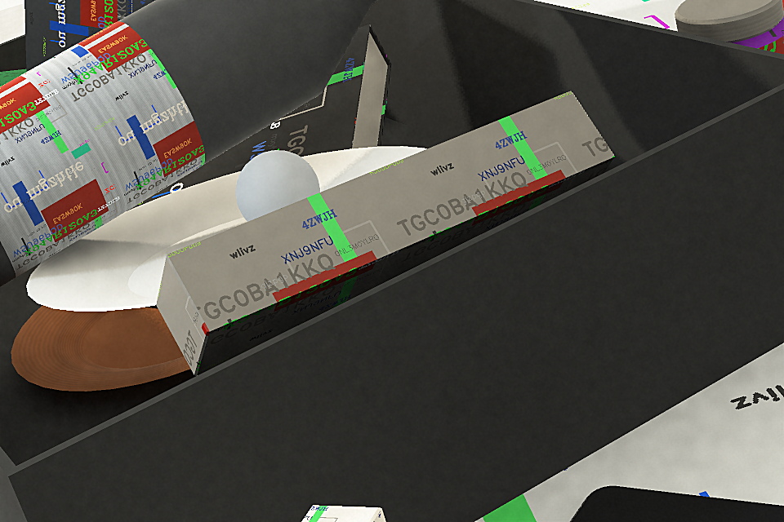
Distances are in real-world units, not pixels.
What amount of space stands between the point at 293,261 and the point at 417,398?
0.247ft

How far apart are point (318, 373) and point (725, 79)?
0.281 m

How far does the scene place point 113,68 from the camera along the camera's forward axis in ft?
2.633

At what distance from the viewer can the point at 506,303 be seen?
657 mm

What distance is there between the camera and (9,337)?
96.5 centimetres

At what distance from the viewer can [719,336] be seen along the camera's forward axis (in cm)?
72.2

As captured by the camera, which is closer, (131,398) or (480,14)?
(131,398)

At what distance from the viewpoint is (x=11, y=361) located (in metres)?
0.933

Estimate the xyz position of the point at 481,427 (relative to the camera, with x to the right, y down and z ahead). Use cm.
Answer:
(3.8, 7.0, 66.7)

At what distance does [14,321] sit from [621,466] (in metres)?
0.449

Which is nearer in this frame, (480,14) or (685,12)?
(685,12)

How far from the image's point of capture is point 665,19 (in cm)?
118.6

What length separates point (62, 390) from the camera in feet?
2.787

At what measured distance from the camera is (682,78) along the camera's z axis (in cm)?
80.8

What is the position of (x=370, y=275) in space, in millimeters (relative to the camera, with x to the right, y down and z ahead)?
(-9, 6, 667)

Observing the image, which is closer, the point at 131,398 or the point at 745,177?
the point at 745,177

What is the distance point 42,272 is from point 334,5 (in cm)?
20.8

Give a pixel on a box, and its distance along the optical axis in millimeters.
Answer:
(371, 229), 659 millimeters
